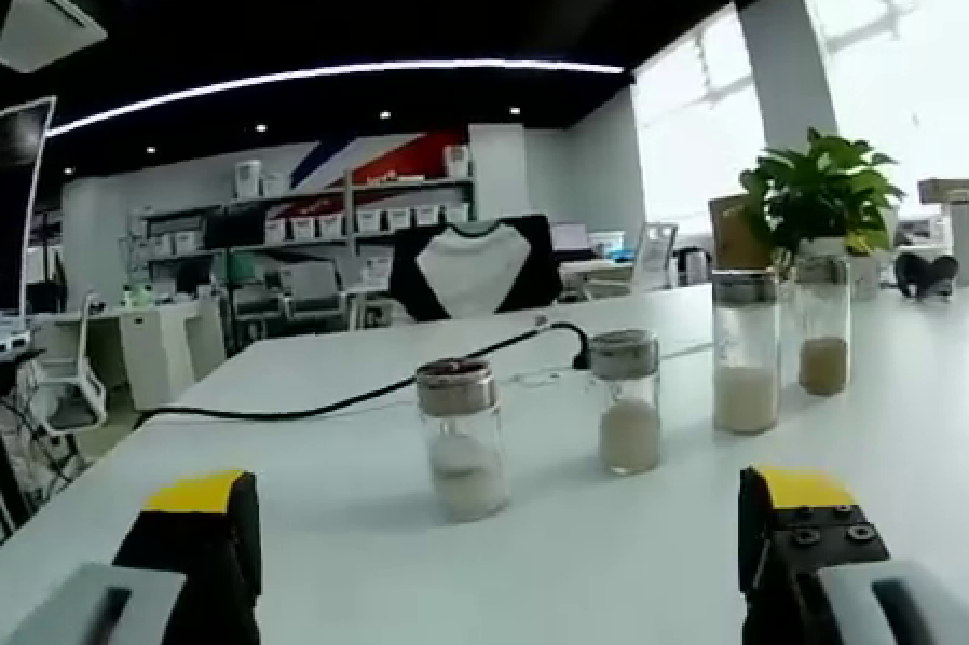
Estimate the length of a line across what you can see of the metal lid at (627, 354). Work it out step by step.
Actual span ≈ 4.1 cm
Opposite edges: (592, 358), (657, 351)
Span in the image = sqrt((657 - 592)^2 + (358 - 351)^2) = 65 px
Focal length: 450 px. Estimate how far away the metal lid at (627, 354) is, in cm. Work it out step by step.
Depth = focal length * actual span / span in the image = 450 * 4.1 / 65 = 28.4 cm
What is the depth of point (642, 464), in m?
0.27
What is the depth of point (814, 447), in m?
0.24
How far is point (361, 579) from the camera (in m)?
0.18
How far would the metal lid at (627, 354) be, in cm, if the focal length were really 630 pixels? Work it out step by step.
Depth = focal length * actual span / span in the image = 630 * 4.1 / 65 = 39.7 cm
